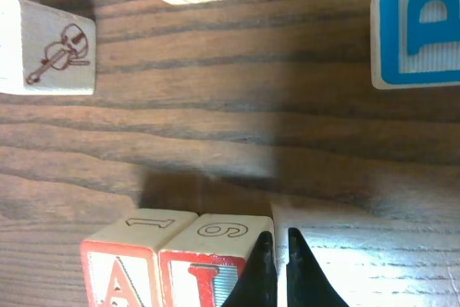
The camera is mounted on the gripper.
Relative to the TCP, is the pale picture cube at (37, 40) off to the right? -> Nope.
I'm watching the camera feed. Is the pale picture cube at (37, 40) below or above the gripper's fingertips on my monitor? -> Above.
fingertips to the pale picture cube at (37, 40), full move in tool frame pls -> Left 7.7 cm, up 6.2 cm, forward 3.1 cm.
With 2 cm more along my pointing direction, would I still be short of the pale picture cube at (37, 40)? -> Yep.
